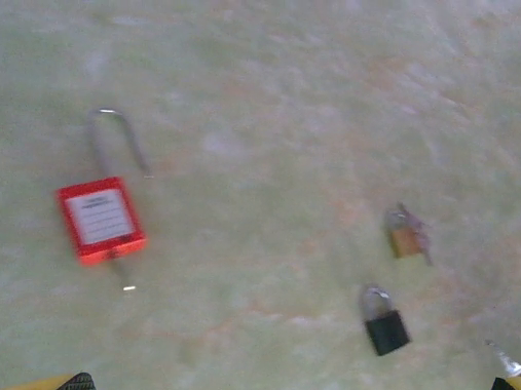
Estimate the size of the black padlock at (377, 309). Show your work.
Actual size ≈ 5.4 cm
Edges: (367, 286), (395, 349)
Size in pixels = √((395 - 367)² + (349 - 286)²) = 69 px
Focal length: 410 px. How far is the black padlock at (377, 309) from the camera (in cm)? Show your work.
Distance = focal length × actual size / size in pixels = 410 × 5.4 / 69 = 32.1 cm
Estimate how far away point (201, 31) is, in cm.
33.7
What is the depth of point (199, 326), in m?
0.267
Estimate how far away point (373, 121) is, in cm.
39.1
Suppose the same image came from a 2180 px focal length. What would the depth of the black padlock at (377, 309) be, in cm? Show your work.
Distance = focal length × actual size / size in pixels = 2180 × 5.4 / 69 = 170.6 cm
